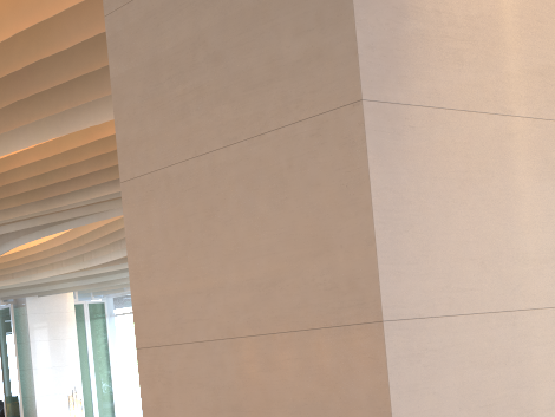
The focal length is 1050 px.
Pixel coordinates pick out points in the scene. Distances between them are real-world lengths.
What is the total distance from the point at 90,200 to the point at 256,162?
7728 millimetres

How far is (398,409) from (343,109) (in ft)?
2.86

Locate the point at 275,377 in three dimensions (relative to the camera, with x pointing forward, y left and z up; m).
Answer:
(3.28, 0.00, -0.53)

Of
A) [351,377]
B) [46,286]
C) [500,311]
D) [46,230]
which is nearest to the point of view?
[351,377]

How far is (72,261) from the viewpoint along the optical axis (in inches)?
701

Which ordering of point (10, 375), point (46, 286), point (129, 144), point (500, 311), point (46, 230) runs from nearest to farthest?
point (500, 311), point (129, 144), point (46, 230), point (46, 286), point (10, 375)

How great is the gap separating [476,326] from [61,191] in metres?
7.91

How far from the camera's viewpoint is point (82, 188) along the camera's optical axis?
10413mm

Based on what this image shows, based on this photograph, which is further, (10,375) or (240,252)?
(10,375)

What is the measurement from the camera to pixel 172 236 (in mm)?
3699

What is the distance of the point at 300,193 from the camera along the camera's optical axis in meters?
3.22

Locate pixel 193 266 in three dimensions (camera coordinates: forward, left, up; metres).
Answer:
(3.61, 0.29, -0.20)

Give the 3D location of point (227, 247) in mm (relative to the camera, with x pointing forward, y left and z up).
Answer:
(3473, 166, -128)

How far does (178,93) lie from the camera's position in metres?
3.68

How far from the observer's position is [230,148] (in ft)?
11.4

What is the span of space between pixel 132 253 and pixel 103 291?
21470 mm

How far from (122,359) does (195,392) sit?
2210cm

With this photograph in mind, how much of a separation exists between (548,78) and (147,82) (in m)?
1.38

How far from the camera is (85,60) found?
6.74 metres

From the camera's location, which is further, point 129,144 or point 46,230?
point 46,230

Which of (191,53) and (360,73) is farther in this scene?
(191,53)

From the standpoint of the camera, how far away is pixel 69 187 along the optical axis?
34.6ft

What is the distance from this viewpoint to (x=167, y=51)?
3.73 meters
